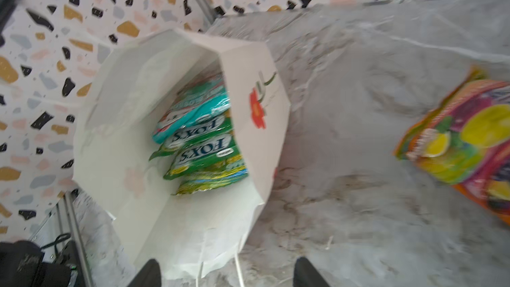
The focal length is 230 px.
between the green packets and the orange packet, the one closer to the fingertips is the green packets.
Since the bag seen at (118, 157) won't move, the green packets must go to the left in the image to meet it.
